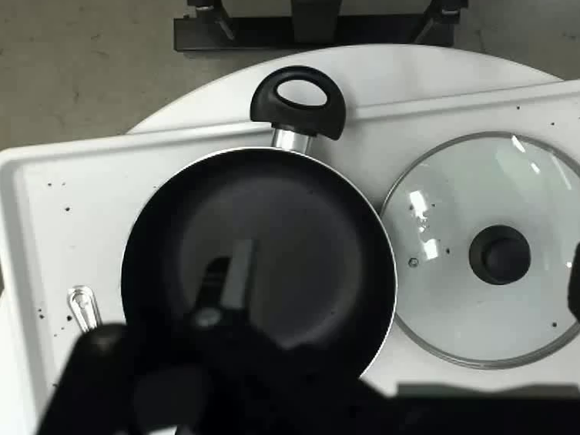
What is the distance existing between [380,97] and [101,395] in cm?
52.7

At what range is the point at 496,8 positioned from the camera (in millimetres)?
1231

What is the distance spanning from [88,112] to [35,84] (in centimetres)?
13.7

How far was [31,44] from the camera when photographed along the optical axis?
129.7 cm

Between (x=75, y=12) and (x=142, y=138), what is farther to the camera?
(x=75, y=12)

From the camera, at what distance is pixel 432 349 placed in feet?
2.01

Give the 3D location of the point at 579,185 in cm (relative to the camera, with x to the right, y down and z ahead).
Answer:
(30.1, -3.4, 57.7)

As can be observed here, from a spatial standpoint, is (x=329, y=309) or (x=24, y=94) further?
(x=24, y=94)

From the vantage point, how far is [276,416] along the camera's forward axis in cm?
9.3

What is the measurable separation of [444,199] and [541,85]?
0.15m

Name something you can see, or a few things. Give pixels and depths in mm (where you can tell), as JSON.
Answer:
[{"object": "long metal spoon", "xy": [83, 306], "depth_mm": 633}, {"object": "tray", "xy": [79, 227], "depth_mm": 621}, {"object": "black pot", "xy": [306, 227], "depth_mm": 610}, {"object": "glass lid", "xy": [457, 266]}]

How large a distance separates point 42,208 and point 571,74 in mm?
1130

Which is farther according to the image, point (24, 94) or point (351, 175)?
point (24, 94)

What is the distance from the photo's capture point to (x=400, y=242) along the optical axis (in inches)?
23.75

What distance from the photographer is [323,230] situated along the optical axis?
2.000 feet

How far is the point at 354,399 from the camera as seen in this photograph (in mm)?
87

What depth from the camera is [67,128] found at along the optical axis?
1314mm

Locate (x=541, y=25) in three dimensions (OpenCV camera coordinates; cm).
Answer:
(55.9, -42.7, 122.8)
